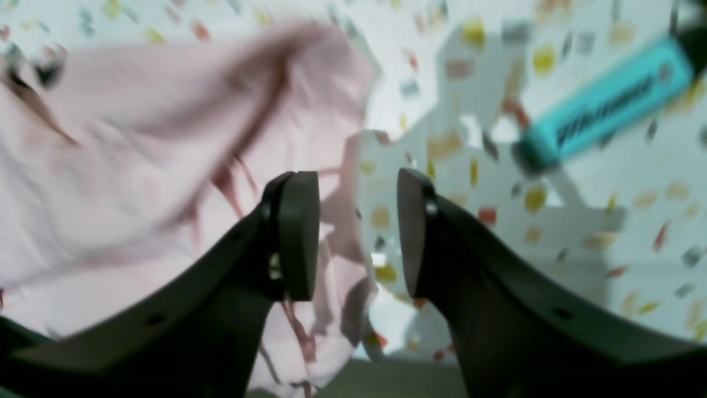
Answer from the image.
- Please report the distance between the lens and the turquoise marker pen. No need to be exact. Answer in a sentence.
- As far as I can tell, the turquoise marker pen is 14 centimeters from the camera.
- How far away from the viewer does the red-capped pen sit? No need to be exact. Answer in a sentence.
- I can't tell, because I don't see any red-capped pen.
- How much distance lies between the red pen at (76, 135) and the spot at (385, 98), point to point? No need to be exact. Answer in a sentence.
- I'd need a view that shows the red pen, and this one doesn't.
